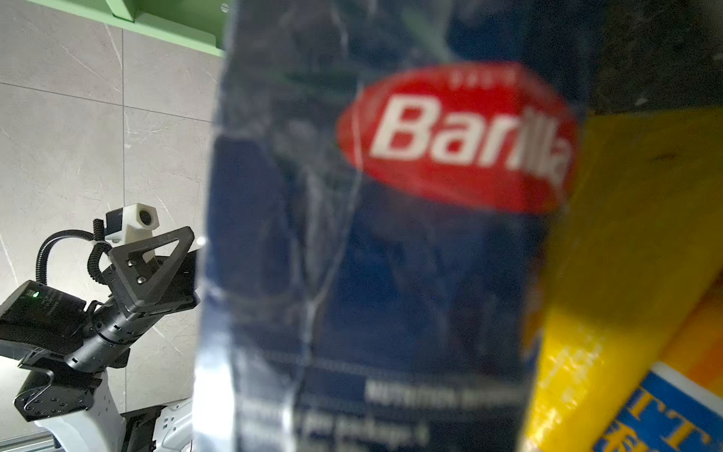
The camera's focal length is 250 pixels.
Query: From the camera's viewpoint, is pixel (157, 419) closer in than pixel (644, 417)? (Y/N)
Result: N
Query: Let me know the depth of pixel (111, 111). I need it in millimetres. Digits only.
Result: 584
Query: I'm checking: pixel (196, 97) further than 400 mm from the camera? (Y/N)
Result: Y
